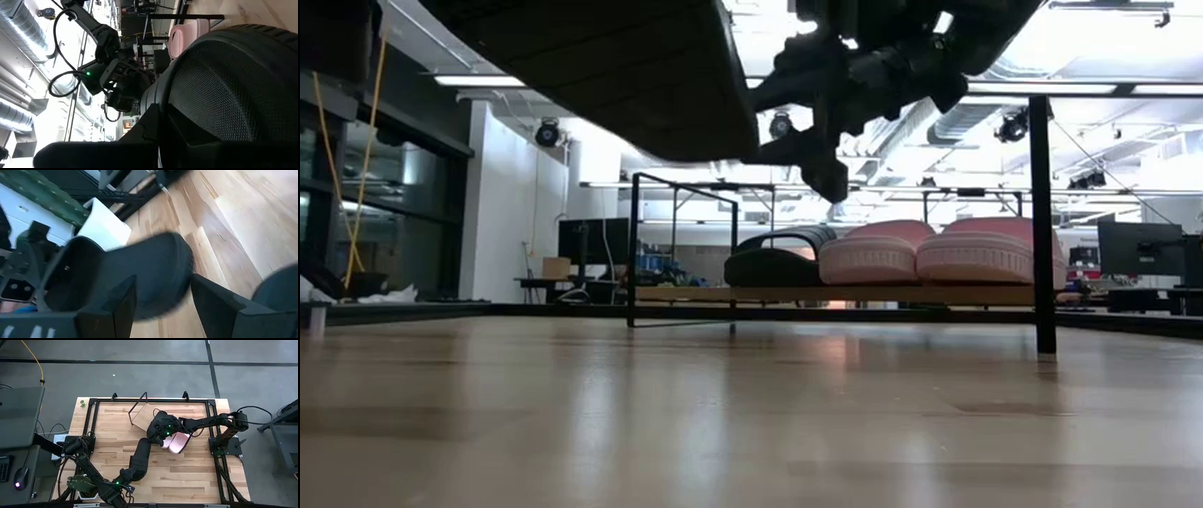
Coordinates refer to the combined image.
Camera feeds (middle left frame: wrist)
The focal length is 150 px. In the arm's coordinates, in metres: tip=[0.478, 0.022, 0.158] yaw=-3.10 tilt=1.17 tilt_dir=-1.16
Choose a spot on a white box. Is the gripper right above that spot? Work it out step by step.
White box: pixel (105, 228)
Going straight down, the gripper lands at: (167, 281)
Error right in the picture: about -0.234 m
Error up in the picture: about 0.270 m
Picture right, in the arm's axes = (cos(yaw), sin(yaw)) = (cos(-3.10), sin(-3.10)) = (-0.999, -0.042)
Picture up, in the arm's axes = (-sin(yaw), cos(yaw)) = (0.042, -0.999)
Move = error right * picture right + error up * picture up = -0.234 * (-0.999, -0.042) + 0.270 * (0.042, -0.999) = (0.245, -0.260) m
Target = tip + move = (0.478, 0.022) + (0.245, -0.260) = (0.723, -0.238) m
Distance to move = sqrt(0.245^2 + (-0.260)^2) = 0.357 m
Lined up (within 0.02 m)? 0.357 >= 0.02, so no
